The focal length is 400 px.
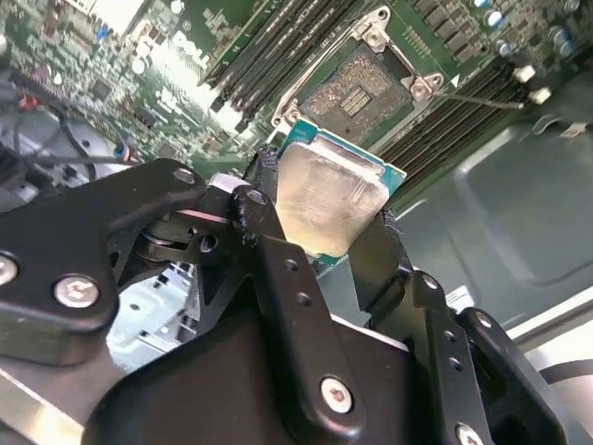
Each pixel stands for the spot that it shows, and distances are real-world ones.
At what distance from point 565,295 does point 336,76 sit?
17.9 centimetres

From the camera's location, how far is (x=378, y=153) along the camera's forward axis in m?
0.292

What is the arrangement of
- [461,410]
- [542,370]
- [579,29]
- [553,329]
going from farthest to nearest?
[542,370]
[579,29]
[553,329]
[461,410]

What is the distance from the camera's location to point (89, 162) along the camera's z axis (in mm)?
280

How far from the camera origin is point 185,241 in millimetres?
105

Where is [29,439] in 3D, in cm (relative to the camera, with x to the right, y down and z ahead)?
(-3.8, 3.1, 5.6)

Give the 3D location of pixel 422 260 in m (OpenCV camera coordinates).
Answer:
(0.085, 0.026, 0.268)

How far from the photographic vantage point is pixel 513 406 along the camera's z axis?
0.091 meters

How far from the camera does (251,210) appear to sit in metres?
0.107

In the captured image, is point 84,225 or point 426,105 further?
point 426,105

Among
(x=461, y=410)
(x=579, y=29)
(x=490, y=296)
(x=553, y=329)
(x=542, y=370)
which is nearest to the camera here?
(x=461, y=410)

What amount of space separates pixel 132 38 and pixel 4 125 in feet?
0.358

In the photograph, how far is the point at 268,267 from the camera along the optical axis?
0.083m

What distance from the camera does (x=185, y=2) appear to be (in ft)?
0.780

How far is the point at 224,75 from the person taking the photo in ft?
0.848

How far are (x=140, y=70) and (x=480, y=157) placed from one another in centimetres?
24.4

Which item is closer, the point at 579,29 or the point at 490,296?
the point at 490,296

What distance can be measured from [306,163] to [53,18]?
0.214 metres

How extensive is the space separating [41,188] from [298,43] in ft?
0.606

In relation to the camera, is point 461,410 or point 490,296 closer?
point 461,410

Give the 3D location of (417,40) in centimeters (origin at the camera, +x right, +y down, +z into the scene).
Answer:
(7.5, -11.4, 24.7)

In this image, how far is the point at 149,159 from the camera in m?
0.298
